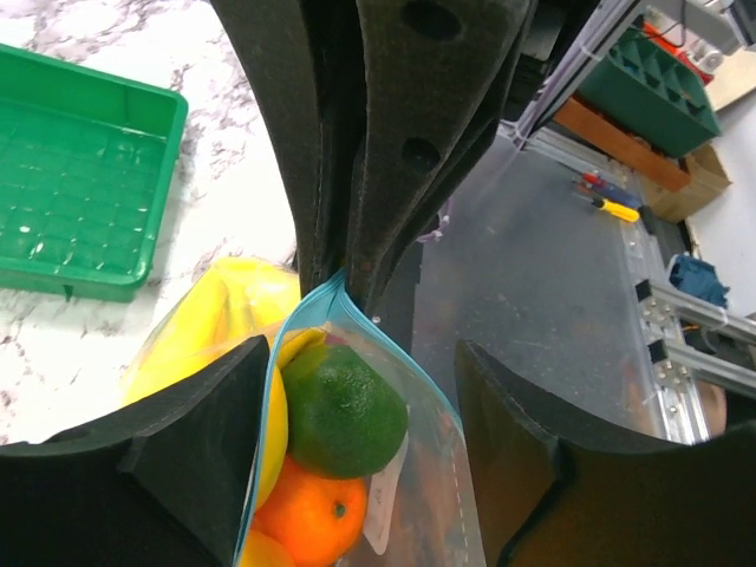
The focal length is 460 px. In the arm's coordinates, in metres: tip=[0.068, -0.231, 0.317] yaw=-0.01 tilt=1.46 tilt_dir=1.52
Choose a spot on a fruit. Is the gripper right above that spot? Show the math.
Fruit: pixel (313, 514)
Spot straight below the gripper: (303, 416)
Offset right in the image ~ 0.019 m
Offset up in the image ~ -0.034 m
Image right, in the arm's axes = (cos(yaw), sin(yaw)) = (cos(-0.01), sin(-0.01)) = (1.000, -0.010)
Image up, in the arm's axes = (-sin(yaw), cos(yaw)) = (0.010, 1.000)
Move = offset right * image right + offset up * image up = 0.019 * (1.000, -0.010) + (-0.034) * (0.010, 1.000) = (0.019, -0.034) m
Goal = tip + move = (0.068, -0.231) + (0.019, -0.034) = (0.087, -0.265) m
Distance to move = sqrt(0.019**2 + (-0.034)**2) = 0.039 m
Lined up (within 0.02 m)? 0.039 >= 0.02, so no
